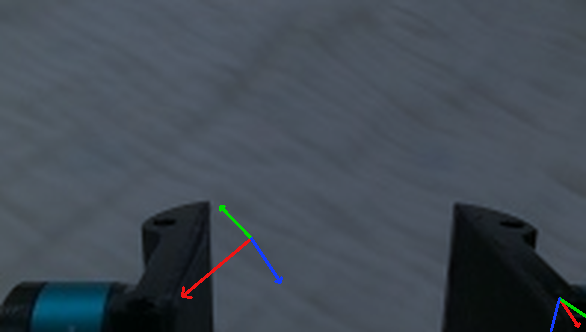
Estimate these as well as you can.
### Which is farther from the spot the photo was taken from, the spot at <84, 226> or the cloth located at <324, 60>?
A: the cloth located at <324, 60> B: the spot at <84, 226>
A

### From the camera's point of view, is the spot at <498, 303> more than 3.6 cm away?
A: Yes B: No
A

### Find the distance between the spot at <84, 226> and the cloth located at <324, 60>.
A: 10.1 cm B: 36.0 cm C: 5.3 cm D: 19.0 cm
A

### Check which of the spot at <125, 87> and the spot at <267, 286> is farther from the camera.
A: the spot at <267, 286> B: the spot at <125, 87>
B

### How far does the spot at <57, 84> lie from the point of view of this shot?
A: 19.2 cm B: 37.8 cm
A

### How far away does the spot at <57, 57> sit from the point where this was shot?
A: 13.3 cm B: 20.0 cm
B

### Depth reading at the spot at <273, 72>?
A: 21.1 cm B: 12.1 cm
A

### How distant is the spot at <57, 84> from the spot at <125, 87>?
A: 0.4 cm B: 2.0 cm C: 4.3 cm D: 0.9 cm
B

